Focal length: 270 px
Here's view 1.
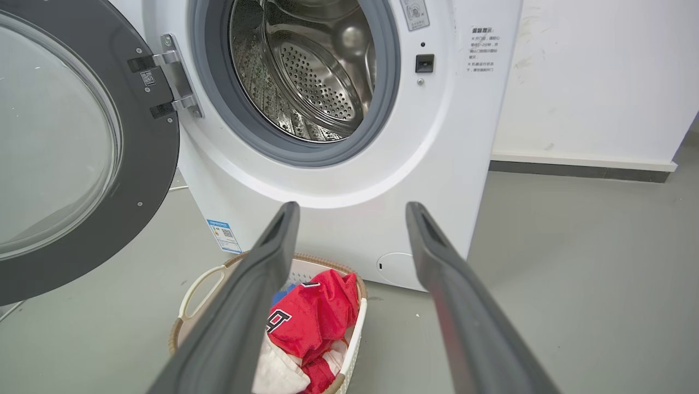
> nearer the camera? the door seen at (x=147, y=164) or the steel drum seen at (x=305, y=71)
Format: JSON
{"answer": "door"}
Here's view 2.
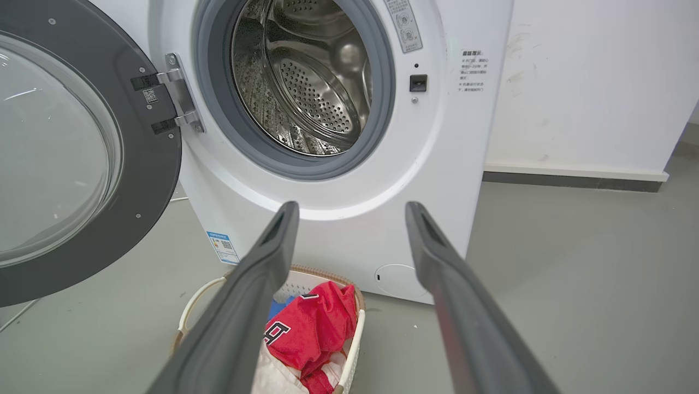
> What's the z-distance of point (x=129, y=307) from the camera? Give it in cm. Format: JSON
{"answer_cm": 69.0}
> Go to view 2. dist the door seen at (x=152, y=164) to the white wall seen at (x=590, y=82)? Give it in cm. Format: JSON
{"answer_cm": 110.9}
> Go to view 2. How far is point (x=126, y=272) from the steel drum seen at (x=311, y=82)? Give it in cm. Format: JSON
{"answer_cm": 80.4}
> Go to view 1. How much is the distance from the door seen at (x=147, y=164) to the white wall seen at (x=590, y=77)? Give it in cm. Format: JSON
{"answer_cm": 110.8}
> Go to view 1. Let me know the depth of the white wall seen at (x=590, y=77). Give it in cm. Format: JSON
{"answer_cm": 73.9}
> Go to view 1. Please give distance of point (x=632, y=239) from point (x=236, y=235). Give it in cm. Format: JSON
{"answer_cm": 101.2}
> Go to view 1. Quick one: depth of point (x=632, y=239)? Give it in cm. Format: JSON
{"answer_cm": 66.2}
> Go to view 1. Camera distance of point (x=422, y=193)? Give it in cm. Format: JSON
{"answer_cm": 43.4}
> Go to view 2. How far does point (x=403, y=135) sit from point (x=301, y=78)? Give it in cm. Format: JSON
{"answer_cm": 50.1}
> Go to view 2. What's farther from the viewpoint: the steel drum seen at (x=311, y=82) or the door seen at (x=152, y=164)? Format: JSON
{"answer": "steel drum"}
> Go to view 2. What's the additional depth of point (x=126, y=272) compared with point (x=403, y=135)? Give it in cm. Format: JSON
{"answer_cm": 39.8}
